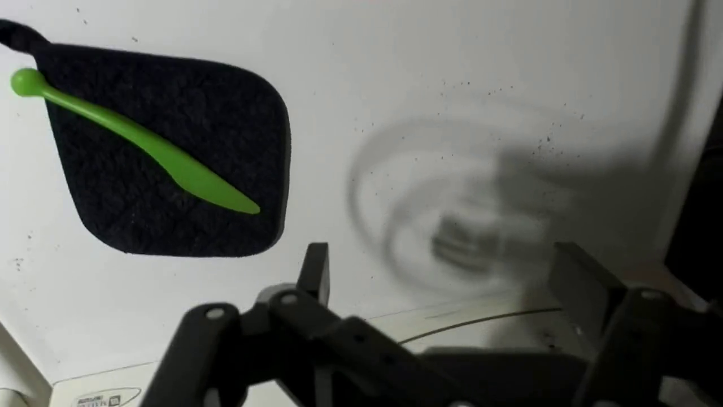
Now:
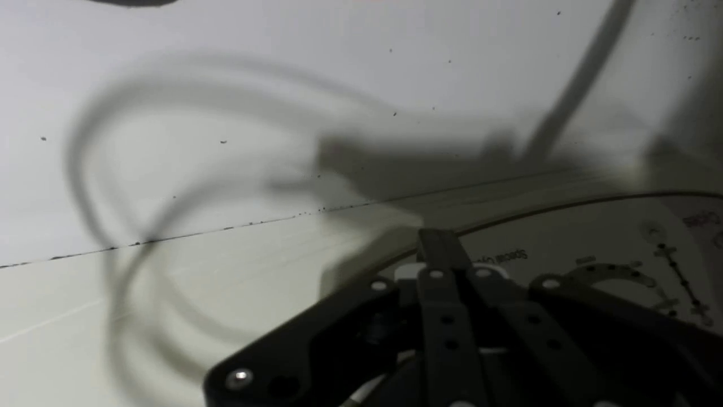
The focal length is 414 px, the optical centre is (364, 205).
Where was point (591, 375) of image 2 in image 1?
on the gripper
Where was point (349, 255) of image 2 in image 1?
hidden
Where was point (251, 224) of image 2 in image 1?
hidden
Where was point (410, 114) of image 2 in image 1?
[381, 276]
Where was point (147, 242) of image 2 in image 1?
hidden
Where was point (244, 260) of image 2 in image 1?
hidden
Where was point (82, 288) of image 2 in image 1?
hidden
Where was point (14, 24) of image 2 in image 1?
[209, 267]
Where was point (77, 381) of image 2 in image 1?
out of view
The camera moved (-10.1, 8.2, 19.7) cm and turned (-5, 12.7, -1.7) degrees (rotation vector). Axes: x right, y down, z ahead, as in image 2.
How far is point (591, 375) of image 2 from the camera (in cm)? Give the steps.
Match in image 1: it moves with the camera, so can't triangulate
Depth: about 7.7 cm
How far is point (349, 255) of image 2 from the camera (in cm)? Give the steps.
Match in image 1: hidden, so can't triangulate
Depth: about 22.7 cm
